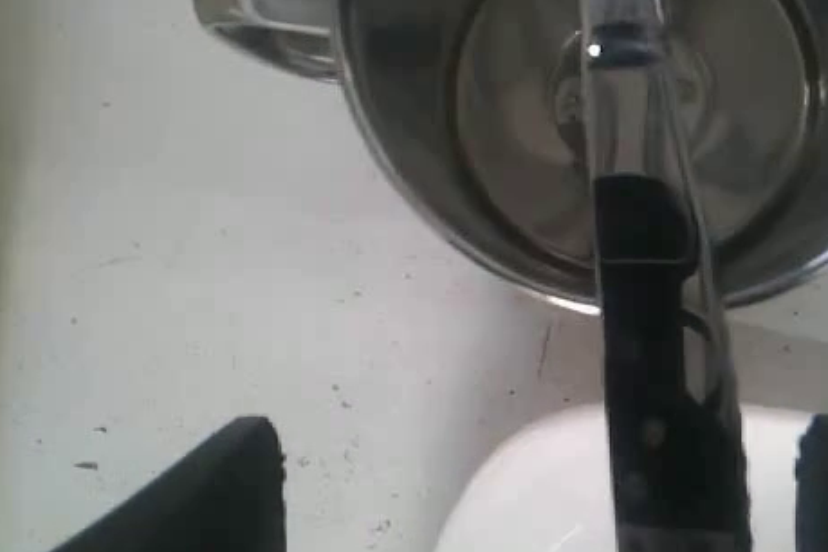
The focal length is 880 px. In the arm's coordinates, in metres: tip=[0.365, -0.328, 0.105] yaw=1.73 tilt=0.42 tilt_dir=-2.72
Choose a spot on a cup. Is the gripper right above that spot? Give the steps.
Cup: pixel (496, 85)
Where the gripper would land: (564, 429)
Gap right in the image ≈ -0.016 m
Gap up in the image ≈ 0.068 m
Image right, in the arm's axes = (cos(yaw), sin(yaw)) = (cos(1.73), sin(1.73)) = (-0.159, 0.987)
Image up, in the arm's axes = (-sin(yaw), cos(yaw)) = (-0.987, -0.159)
Move = gap right × image right + gap up × image up = -0.016 × (-0.159, 0.987) + 0.068 × (-0.987, -0.159) = (-0.065, -0.027) m
New position = tip + move = (0.365, -0.328) + (-0.065, -0.027) = (0.300, -0.355) m
Distance to move = √((-0.065)² + (-0.027)²) = 0.070 m
Lined up (within 0.02 m)? 0.070 ≥ 0.02, so no
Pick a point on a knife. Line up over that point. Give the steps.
Knife: pixel (662, 394)
Where the gripper would land: (564, 429)
Gap right in the image ≈ 0.015 m
Gap up in the image ≈ 0.014 m
Image right, in the arm's axes = (cos(yaw), sin(yaw)) = (cos(1.73), sin(1.73)) = (-0.159, 0.987)
Image up, in the arm's axes = (-sin(yaw), cos(yaw)) = (-0.987, -0.159)
Move = gap right × image right + gap up × image up = 0.015 × (-0.159, 0.987) + 0.014 × (-0.987, -0.159) = (-0.016, 0.013) m
New position = tip + move = (0.365, -0.328) + (-0.016, 0.013) = (0.349, -0.315) m
Distance to move = √((-0.016)² + 0.013²) = 0.021 m
Lined up to begin with (within 0.02 m)? 0.021 ≥ 0.02, so no
